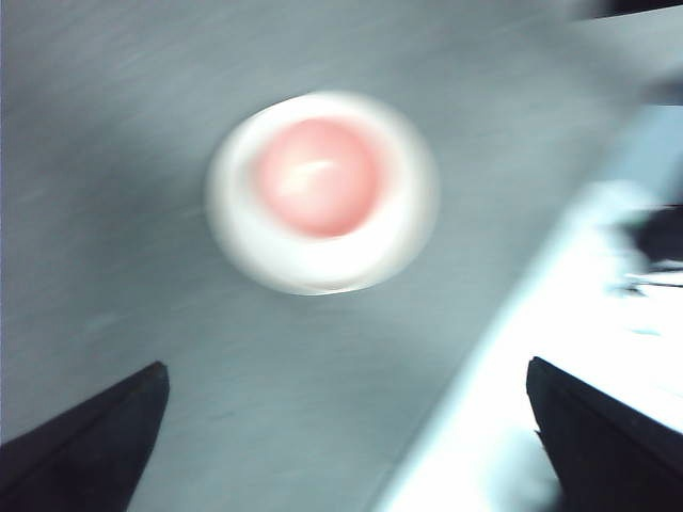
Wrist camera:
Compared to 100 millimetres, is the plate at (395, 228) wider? yep
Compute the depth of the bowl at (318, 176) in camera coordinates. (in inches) It's about 19.0 inches away.
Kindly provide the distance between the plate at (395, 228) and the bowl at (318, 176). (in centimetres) My estimate is 9.3 centimetres.
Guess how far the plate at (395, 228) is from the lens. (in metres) I'd say 0.475 metres.
